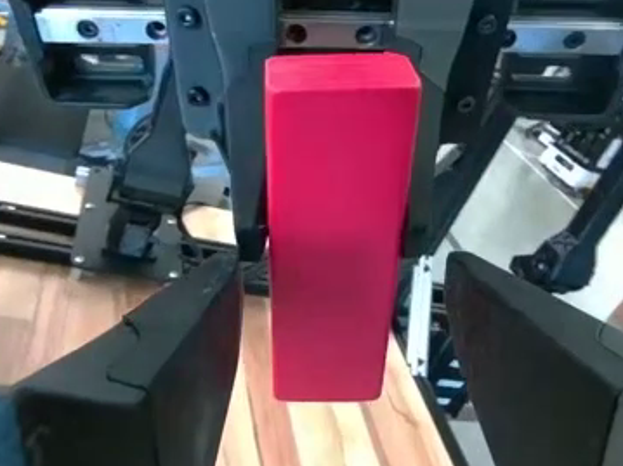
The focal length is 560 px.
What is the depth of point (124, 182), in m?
0.607
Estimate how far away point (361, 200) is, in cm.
10.2
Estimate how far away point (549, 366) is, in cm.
7.0
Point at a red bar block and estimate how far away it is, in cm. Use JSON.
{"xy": [344, 96], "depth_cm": 9.1}
